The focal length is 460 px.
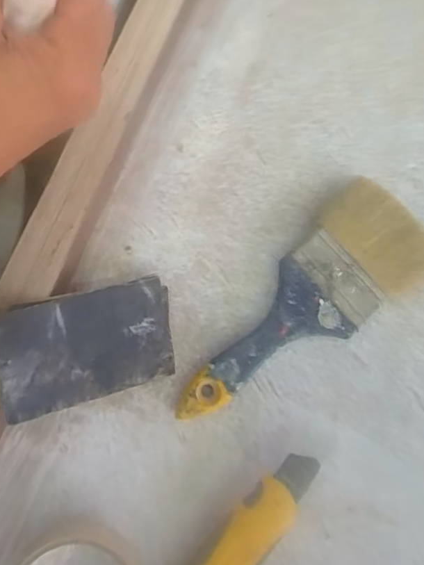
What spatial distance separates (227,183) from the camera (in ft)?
1.20

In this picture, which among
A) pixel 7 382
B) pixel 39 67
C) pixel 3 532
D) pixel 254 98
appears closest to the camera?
pixel 39 67

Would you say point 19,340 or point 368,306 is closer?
point 19,340

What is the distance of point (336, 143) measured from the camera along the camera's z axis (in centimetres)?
37.8

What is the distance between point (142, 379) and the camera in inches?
13.08

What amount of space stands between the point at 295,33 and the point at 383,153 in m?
0.13

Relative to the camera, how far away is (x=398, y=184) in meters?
0.38

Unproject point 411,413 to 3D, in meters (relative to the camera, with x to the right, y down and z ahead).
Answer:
(0.141, 0.089, 0.359)

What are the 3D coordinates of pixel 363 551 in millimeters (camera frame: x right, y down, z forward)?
(99, 173, 347)

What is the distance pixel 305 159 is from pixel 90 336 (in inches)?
8.61

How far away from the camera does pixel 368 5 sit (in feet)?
1.30

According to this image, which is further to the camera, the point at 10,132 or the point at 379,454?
the point at 379,454

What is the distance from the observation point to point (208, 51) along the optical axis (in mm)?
376

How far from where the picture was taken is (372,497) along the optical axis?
350mm

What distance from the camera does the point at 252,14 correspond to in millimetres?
384

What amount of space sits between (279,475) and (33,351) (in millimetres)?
177

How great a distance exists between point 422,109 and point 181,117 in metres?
0.21

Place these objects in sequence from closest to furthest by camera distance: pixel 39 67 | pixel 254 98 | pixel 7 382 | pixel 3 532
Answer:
pixel 39 67 < pixel 7 382 < pixel 3 532 < pixel 254 98

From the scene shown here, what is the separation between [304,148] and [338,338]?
153 mm

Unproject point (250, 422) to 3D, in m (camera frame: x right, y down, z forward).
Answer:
(0.026, 0.095, 0.348)

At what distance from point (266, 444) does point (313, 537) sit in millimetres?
63

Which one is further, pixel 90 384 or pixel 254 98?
pixel 254 98

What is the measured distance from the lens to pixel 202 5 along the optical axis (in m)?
0.38
